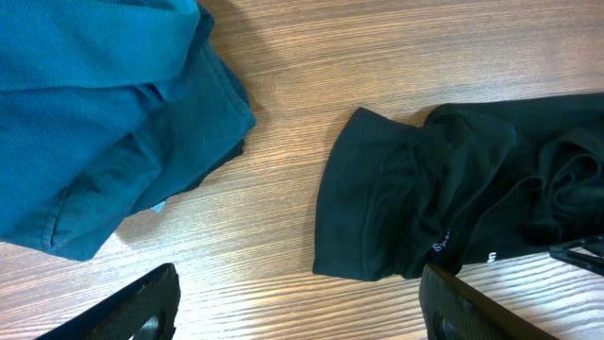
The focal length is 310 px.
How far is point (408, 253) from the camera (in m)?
0.336
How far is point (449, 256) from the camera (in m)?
0.340
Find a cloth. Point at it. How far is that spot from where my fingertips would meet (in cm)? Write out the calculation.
Where the fingertips would meet: pixel (299, 279), depth ≈ 9.5 cm
Cloth: pixel (470, 189), depth ≈ 31.6 cm
Forward = object depth - fingertip depth = 31.6 - 9.5 = 22.1 cm
Right of the fingertips ≈ 17.5 cm
Down from the fingertips ≈ -1.5 cm
Total distance = √(forward² + right² + down²) = √(22.1² + 17.5² + (-1.5)²) = 28.2 cm
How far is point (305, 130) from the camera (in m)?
0.337
